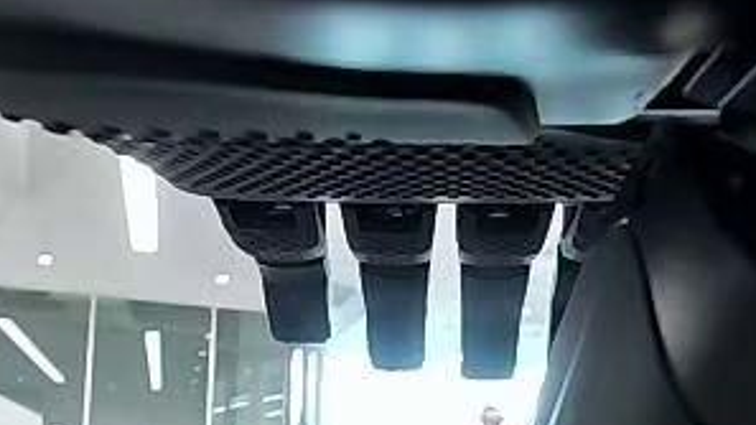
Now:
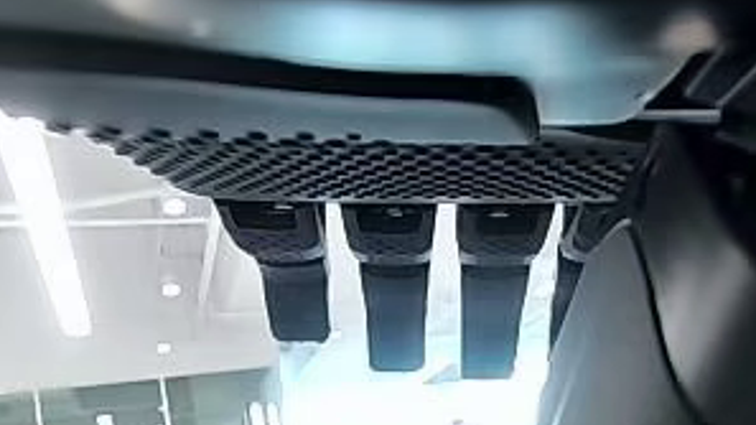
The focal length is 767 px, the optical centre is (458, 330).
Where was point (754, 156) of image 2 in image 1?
on the gripper
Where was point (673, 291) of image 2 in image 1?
on the gripper
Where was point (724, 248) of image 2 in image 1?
on the gripper
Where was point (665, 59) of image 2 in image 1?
on the gripper
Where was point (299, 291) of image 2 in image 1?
on the gripper
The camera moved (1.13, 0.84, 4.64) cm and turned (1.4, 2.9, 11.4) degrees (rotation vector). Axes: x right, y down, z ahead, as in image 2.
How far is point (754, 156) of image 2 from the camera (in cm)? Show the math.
Same point in image 1: it moves with the camera, so can't triangulate
Depth ≈ 5.9 cm
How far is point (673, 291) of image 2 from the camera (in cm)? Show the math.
Same point in image 1: it moves with the camera, so can't triangulate
Depth ≈ 6.1 cm
